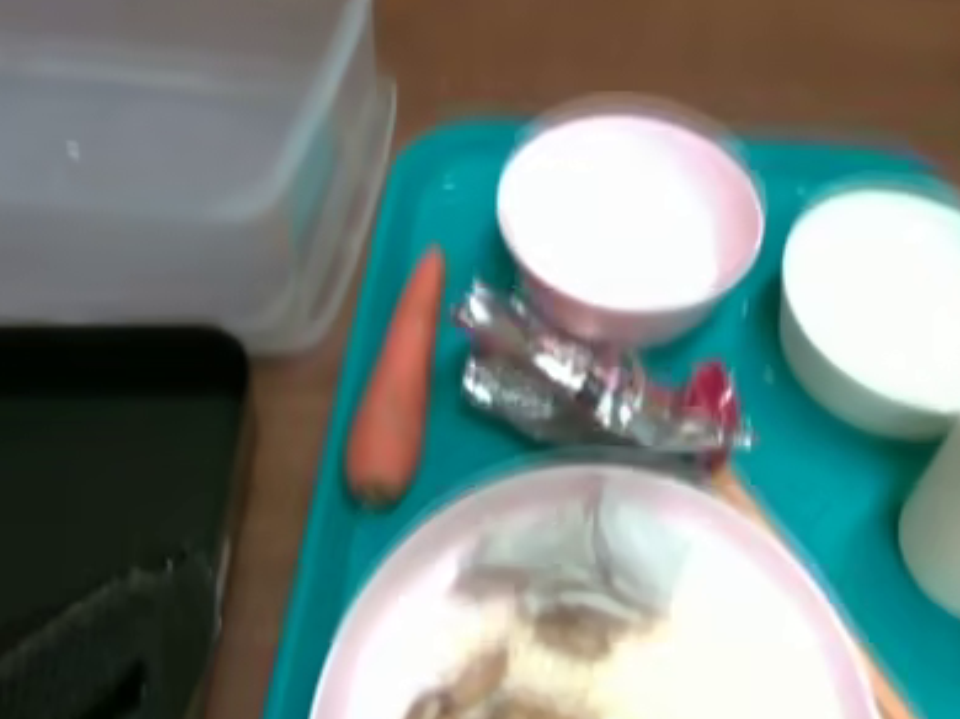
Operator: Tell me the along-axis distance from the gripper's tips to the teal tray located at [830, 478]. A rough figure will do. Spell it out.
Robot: Eight inches
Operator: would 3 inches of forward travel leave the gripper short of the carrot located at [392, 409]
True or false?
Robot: True
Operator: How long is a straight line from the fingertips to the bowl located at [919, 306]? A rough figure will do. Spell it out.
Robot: Twelve inches
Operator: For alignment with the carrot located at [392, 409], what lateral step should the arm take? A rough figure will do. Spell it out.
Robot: Left: three inches
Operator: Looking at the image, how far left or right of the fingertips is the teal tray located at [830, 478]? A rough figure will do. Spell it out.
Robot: Right: four inches
